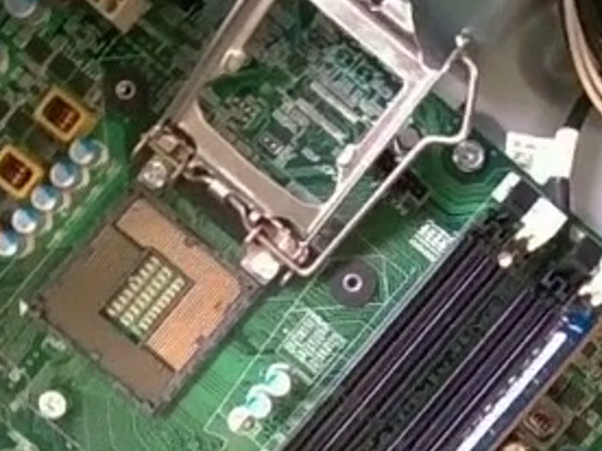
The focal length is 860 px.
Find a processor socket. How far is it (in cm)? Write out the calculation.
Pixel: (149, 290)
Opposite edges: (85, 248), (208, 352)
Size in the image = sqrt((208 - 85)**2 + (352 - 248)**2) = 161 px
Real size ~ 4.0 cm
Distance = focal length * real size / size in the image = 860 * 4.0 / 161 = 21.4 cm
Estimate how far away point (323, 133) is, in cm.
21.6
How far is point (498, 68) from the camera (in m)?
0.226
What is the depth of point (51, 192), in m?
0.208
